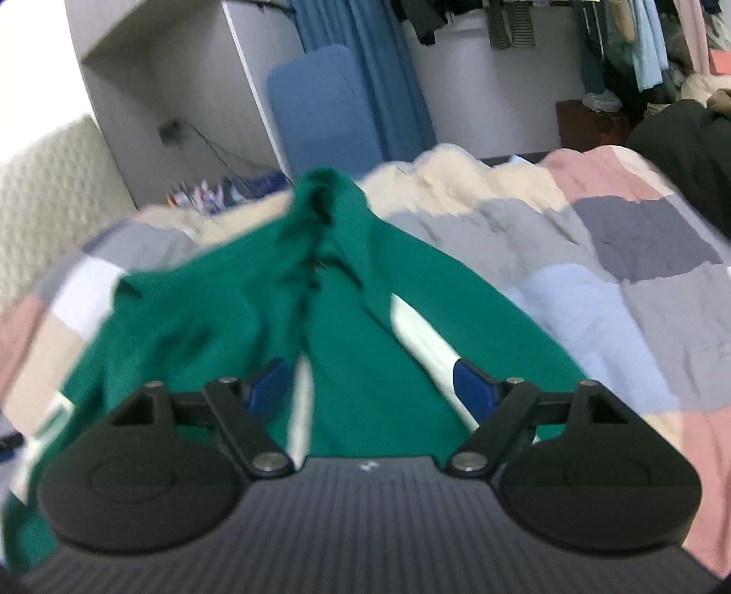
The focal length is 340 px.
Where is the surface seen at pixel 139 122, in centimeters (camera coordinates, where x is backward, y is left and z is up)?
(-103.8, 95.0, 66.8)

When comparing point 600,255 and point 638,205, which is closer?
point 600,255

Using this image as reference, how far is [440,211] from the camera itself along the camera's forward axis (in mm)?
492

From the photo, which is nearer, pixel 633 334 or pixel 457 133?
pixel 633 334

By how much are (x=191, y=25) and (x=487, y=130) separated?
1847mm

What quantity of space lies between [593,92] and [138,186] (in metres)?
2.54

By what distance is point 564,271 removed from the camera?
1.004ft

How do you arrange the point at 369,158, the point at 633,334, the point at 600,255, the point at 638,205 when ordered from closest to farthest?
1. the point at 633,334
2. the point at 600,255
3. the point at 638,205
4. the point at 369,158

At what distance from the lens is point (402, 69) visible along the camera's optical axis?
170.8 centimetres

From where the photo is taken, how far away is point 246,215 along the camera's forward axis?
2.420ft

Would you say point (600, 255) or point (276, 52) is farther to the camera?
point (276, 52)

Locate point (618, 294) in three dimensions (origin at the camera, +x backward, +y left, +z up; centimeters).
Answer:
(-26.4, -24.0, -0.9)

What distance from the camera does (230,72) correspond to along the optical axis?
42.40 inches

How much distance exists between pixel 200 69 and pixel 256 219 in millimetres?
951

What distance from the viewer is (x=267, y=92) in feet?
3.90

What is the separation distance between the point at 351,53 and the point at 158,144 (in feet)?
2.88

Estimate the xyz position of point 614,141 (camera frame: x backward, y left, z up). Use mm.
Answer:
(-1330, -1292, 760)

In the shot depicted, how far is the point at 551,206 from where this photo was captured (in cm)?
41.7

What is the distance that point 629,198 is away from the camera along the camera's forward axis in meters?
0.39

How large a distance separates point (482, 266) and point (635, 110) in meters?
1.76

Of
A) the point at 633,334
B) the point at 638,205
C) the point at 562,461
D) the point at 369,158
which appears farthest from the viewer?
the point at 369,158

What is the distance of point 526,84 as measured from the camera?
68.74 inches

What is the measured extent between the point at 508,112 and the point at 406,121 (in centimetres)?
70.6
